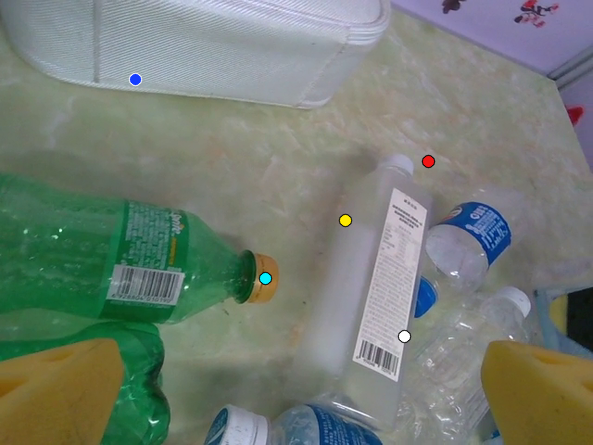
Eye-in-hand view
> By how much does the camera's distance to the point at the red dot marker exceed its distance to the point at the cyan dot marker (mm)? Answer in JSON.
{"value_mm": 170}
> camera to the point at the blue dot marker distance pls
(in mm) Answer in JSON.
{"value_mm": 244}
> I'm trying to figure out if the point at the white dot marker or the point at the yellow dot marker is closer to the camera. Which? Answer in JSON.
{"value": "point at the white dot marker"}
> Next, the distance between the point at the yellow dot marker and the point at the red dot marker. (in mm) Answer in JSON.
{"value_mm": 174}
